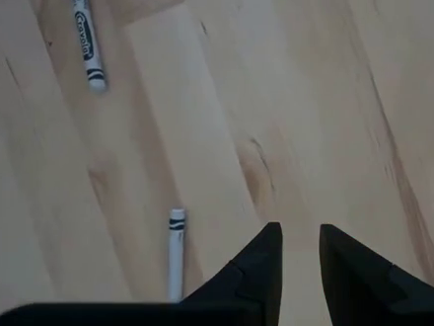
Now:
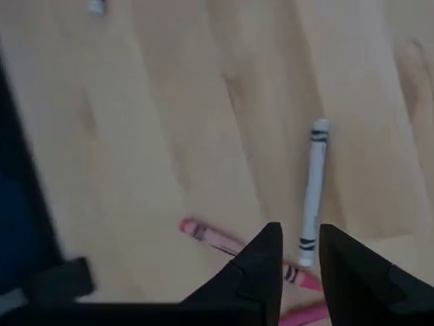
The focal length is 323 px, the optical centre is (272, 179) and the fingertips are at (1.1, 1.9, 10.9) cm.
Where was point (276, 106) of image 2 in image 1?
[138, 197]
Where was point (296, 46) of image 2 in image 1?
[153, 145]
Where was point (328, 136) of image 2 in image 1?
[186, 222]
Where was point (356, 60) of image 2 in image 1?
[205, 155]
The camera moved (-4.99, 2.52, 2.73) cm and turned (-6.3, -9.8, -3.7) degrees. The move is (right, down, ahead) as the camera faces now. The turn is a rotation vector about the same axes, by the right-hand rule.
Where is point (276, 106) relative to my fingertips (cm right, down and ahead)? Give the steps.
In image 1: (138, 197)
Lens distortion: small
Without the rotation = (138, 197) rotated by (6.3, 9.8, 3.7) degrees = (199, 155)
Parallax in x = 199 - 276 = -77 px
Pixels from centre = 199 - 272 = -73 px
Depth = (focal length * move right - pixels from centre * move ahead) / parallax = (323 * (-4.99) - (-73) * 2.73) / (-77) = (-1611.77 - (-199.29)) / (-77) = -1412.48 / (-77) = 18.3 cm
Right of the camera = (x - centre x) * depth / focal length = (276 - 272) * 18.3 / 323 = 0.2 cm
Down from the camera = (y - centre y) * depth / focal length = (106 - 179) * 18.3 / 323 = -4.1 cm
From the fingertips = (right, down, depth) - fingertips = (0.2, -4.1, 18.3) - (1.1, 1.9, 10.9) = (-0.9, -6.0, 7.4) cm
Is that point where the fingertips would close? no
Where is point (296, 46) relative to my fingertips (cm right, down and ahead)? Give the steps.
In image 1: (153, 145)
Lens distortion: small
Without the rotation = (153, 145) rotated by (6.3, 9.8, 3.7) degrees = (214, 105)
Parallax in x = 214 - 296 = -82 px
Pixels from centre = 214 - 272 = -58 px
Depth = (focal length * move right - pixels from centre * move ahead) / parallax = (323 * (-4.99) - (-58) * 2.73) / (-82) = (-1611.77 - (-158.34)) / (-82) = -1453.43 / (-82) = 17.7 cm
Right of the camera = (x - centre x) * depth / focal length = (296 - 272) * 17.7 / 323 = 1.3 cm
Down from the camera = (y - centre y) * depth / focal length = (46 - 179) * 17.7 / 323 = -7.3 cm
From the fingertips = (right, down, depth) - fingertips = (1.3, -7.3, 17.7) - (1.1, 1.9, 10.9) = (0.2, -9.2, 6.8) cm
Is that point where the fingertips would close? no
